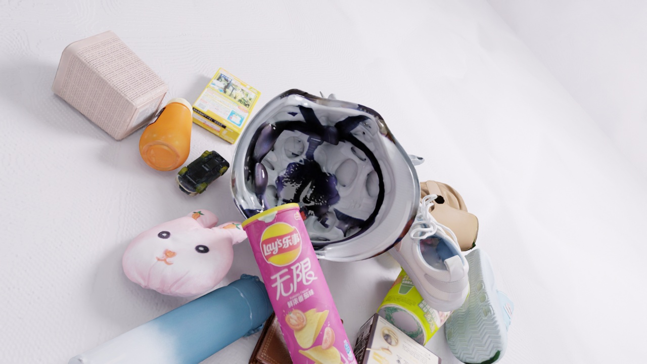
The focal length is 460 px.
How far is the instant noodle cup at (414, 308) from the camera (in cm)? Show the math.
Edge pixels: (388, 290), (436, 332)
True span ≈ 9.5 cm
Span in the image = √((436 − 388)² + (332 − 290)²) = 64 px
Depth = focal length × true span / span in the image = 460 × 9.5 / 64 = 68.3 cm
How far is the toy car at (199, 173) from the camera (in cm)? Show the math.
Edge pixels: (180, 190), (220, 155)
True span ≈ 7.6 cm
Span in the image = √((220 − 180)² + (190 − 155)²) = 53 px
Depth = focal length × true span / span in the image = 460 × 7.6 / 53 = 66.0 cm
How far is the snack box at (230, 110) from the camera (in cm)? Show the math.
Edge pixels: (239, 78), (209, 131)
True span ≈ 10.3 cm
Span in the image = √((239 − 209)² + (131 − 78)²) = 61 px
Depth = focal length × true span / span in the image = 460 × 10.3 / 61 = 77.7 cm
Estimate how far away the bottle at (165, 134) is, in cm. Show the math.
Edge pixels: (170, 99), (170, 170)
True span ≈ 10.3 cm
Span in the image = 170 − 99 = 71 px
Depth = focal length × true span / span in the image = 460 × 10.3 / 71 = 66.7 cm
